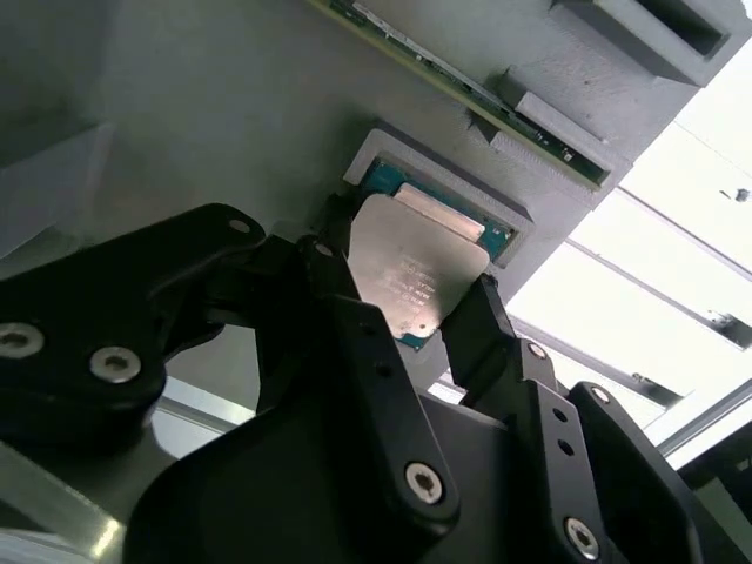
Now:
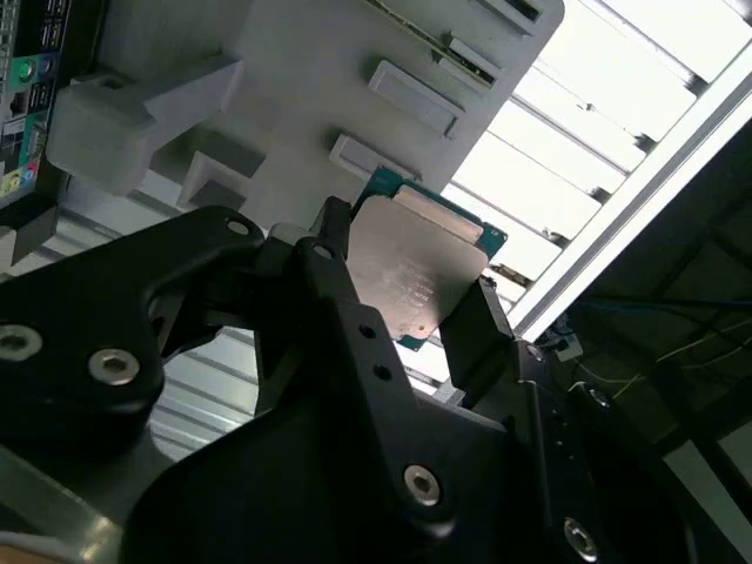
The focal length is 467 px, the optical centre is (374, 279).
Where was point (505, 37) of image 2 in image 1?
[621, 81]
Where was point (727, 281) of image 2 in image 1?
out of view
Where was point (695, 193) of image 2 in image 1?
hidden
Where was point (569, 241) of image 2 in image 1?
[678, 396]
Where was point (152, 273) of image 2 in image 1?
on the gripper
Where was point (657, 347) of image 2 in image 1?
hidden
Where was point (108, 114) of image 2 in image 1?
out of view
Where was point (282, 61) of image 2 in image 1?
[182, 126]
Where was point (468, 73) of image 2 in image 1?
[549, 160]
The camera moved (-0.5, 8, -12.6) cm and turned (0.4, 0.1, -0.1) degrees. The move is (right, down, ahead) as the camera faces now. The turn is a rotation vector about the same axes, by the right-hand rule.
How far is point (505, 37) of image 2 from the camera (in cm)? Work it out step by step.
Match in image 1: (621, 81)
Lens distortion: small
With the camera's turn undone = (621, 81) rotated by (-0.4, -0.1, 0.1) degrees = (620, 85)
Parallax in x = 620 - 505 = 115 px
Pixels from centre = 620 - 374 = 246 px
Depth = (focal length * move right - pixels from centre * move ahead) / parallax = (467 * (-0.5) - 246 * (-12.6)) / 115 = (-233.5 - (-3099.6)) / 115 = 2866.1 / 115 = 24.9 cm
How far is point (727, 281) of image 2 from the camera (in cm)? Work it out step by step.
Match in image 1: out of view, so can't triangulate
Depth by eye ~ 124.9 cm
